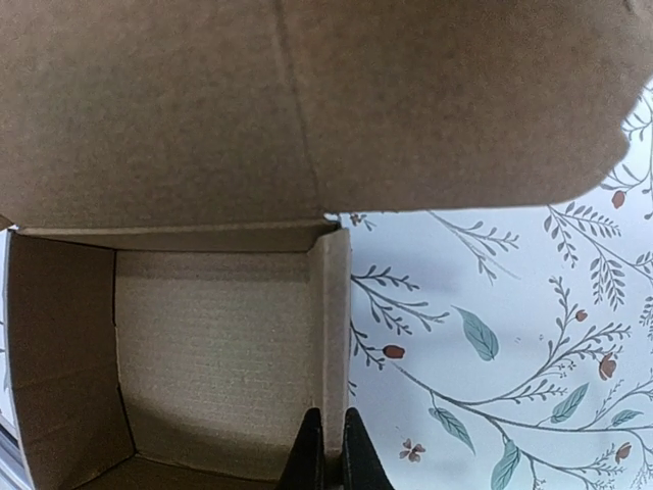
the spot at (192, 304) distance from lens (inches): 5.3
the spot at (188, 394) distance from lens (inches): 5.1
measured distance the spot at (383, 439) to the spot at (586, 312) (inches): 4.1
